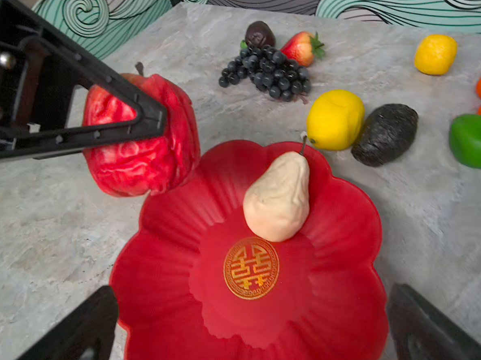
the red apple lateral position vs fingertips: 5.6 cm left
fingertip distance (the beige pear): 17.0 cm
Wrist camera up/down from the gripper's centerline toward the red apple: up
